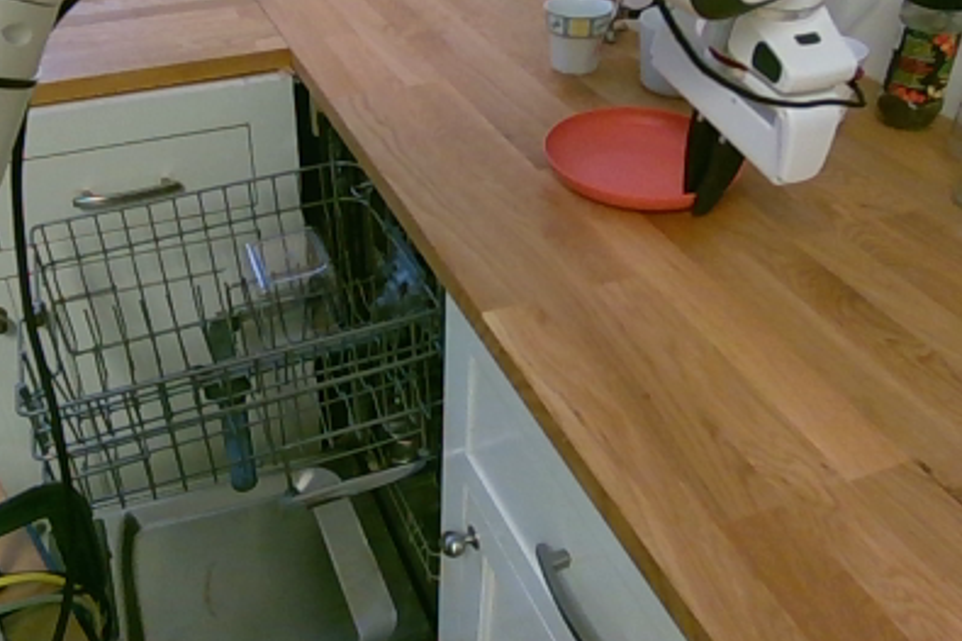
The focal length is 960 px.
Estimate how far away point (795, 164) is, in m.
0.72
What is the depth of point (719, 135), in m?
0.81
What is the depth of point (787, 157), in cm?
71.8
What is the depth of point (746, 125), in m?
0.76
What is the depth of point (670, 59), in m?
0.84
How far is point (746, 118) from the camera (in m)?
0.76
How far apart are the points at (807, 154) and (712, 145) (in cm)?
12.1
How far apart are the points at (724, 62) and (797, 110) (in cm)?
8.0
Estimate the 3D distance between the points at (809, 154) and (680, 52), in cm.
16.1
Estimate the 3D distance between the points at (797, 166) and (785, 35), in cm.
9.9
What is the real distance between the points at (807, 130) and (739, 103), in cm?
7.1
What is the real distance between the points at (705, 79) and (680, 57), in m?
0.04
